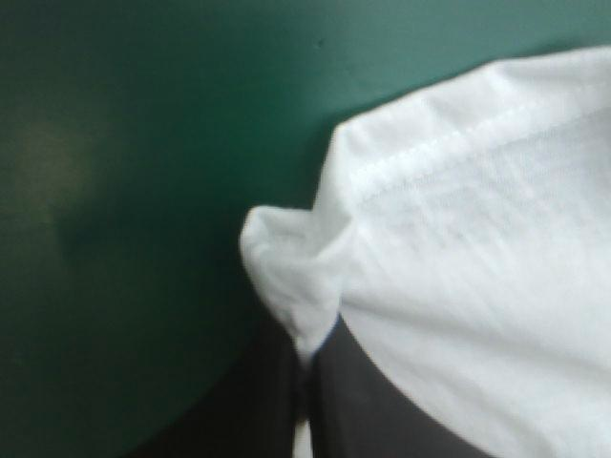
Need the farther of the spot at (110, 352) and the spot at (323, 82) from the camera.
spot at (110, 352)
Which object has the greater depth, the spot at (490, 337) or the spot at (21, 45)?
spot at (490, 337)
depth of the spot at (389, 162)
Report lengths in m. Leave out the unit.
0.113
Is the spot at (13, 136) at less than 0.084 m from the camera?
no
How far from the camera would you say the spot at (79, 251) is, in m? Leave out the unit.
0.115
